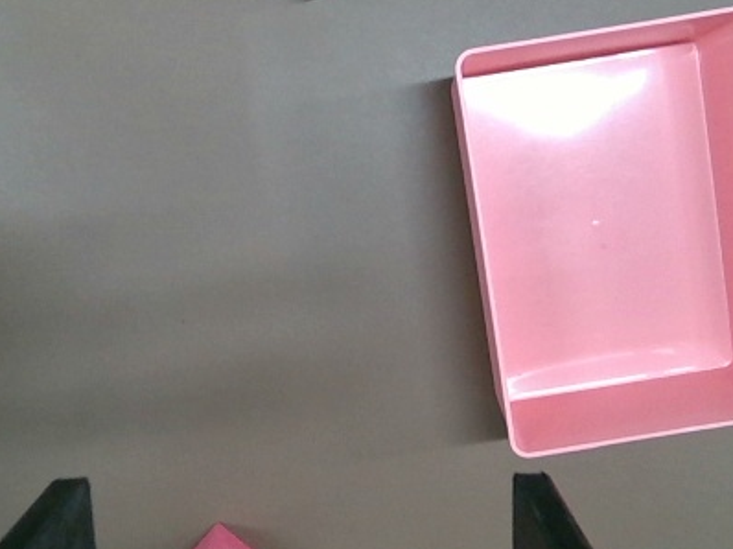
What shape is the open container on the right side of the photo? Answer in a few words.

Rectangular with rounded corners

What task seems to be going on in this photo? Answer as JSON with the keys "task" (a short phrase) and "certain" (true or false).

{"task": "possibly picking up a small pink object to put it in a pink container", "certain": false}

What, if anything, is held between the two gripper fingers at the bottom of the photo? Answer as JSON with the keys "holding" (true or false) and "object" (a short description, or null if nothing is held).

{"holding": false, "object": null}

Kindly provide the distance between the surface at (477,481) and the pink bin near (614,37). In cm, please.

41.3 cm

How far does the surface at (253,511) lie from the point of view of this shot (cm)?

68.7 cm

